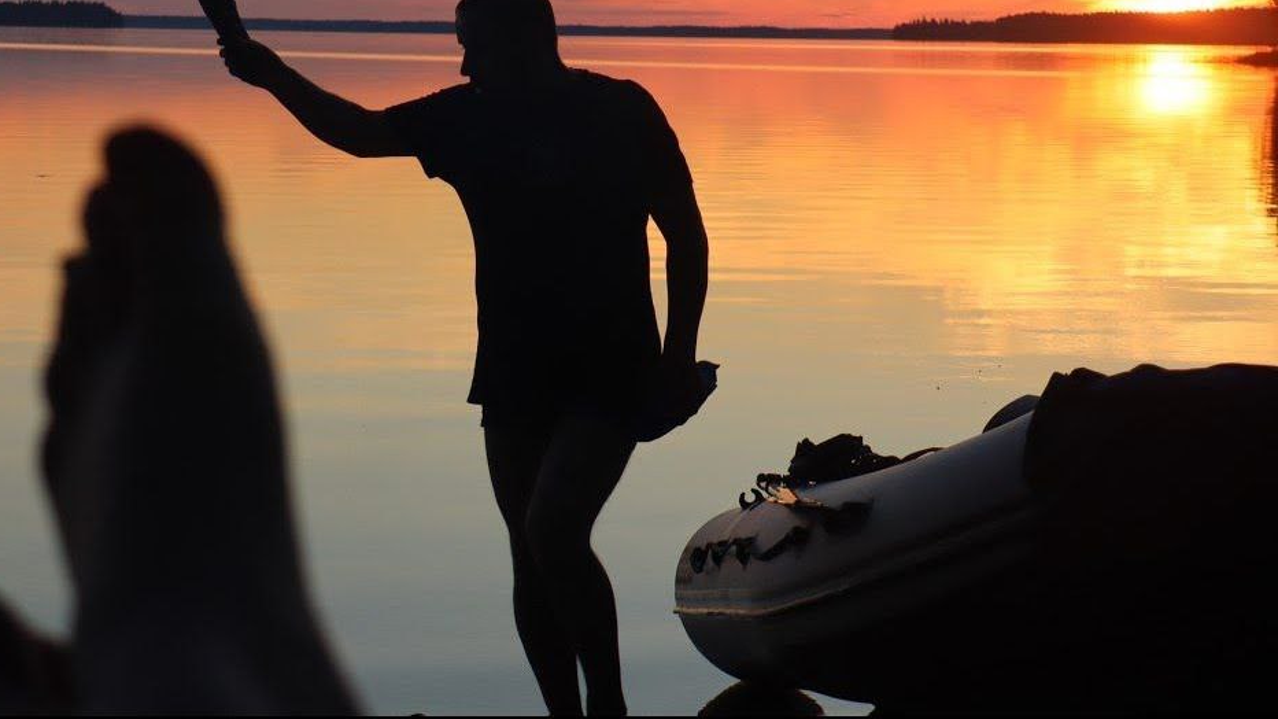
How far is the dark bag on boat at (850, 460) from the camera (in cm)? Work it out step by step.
Edges: (786, 474), (901, 458)
Real span ≈ 39.6 cm
Apparent span = √((901 − 786)² + (474 − 458)²) = 116 px
Focal length ≈ 2070 px
Distance = focal length × real span / apparent span = 2070 × 39.6 / 116 = 706.7 cm
